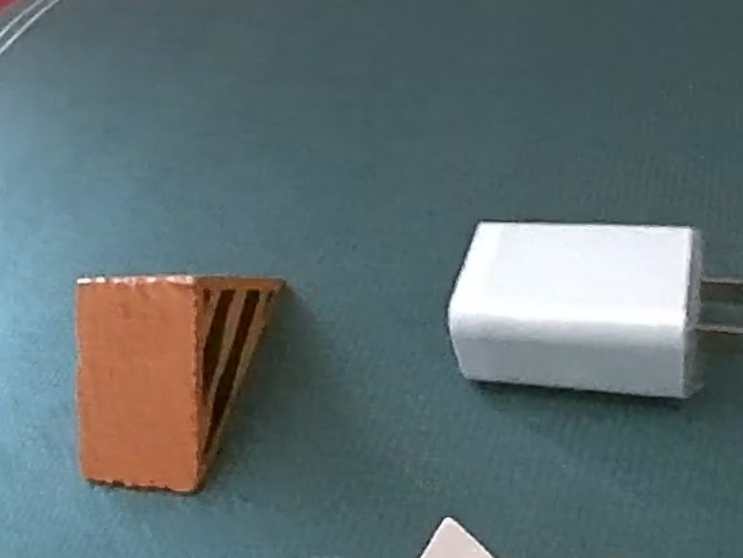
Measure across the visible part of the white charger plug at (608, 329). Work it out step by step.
True size ≈ 3.2 cm
Endpoints: (604, 390), (617, 226)
Size in the image = √((617 − 604)² + (390 − 226)²) = 165 px
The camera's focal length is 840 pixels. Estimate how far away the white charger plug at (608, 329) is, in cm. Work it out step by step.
Distance from the camera = focal length × true size ÷ size in the image = 840 × 3.2 ÷ 165 = 16.3 cm
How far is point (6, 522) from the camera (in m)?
0.164
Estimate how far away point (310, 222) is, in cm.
21.8
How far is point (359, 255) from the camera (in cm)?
20.5
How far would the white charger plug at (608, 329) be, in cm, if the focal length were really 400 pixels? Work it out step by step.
Distance from the camera = focal length × true size ÷ size in the image = 400 × 3.2 ÷ 165 = 7.8 cm
